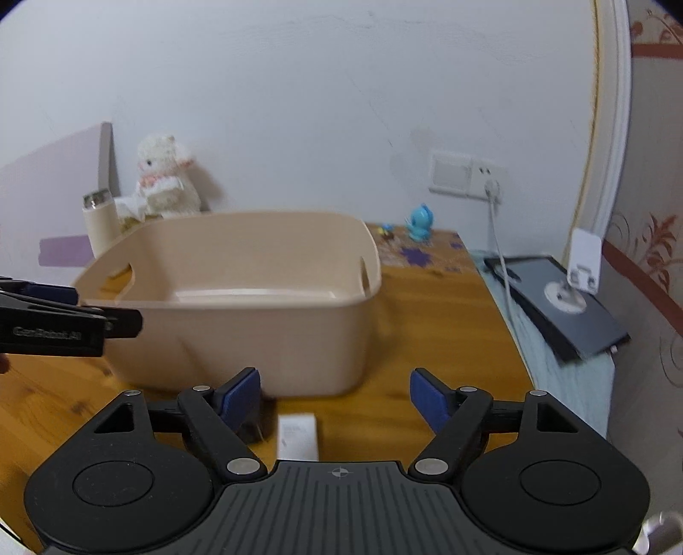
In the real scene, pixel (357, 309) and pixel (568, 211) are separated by 0.696 meters, point to point.
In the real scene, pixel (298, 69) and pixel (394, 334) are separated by 0.536 meters, point to point.
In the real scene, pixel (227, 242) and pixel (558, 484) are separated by 0.410 meters, point to point.
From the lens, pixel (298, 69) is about 0.508 meters away.
